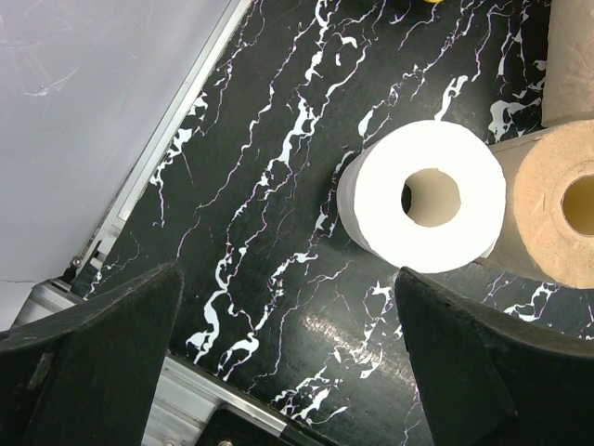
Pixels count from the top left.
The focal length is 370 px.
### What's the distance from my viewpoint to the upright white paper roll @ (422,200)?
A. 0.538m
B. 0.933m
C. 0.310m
C.

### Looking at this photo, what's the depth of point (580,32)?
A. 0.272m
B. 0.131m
A.

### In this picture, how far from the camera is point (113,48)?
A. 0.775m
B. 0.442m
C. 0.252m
C.

